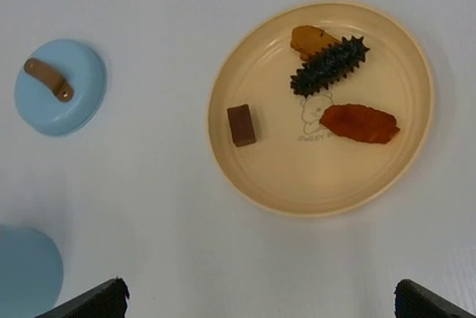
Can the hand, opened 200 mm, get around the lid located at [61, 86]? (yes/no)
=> yes
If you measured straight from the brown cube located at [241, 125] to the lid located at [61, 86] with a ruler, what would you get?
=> roughly 208 mm
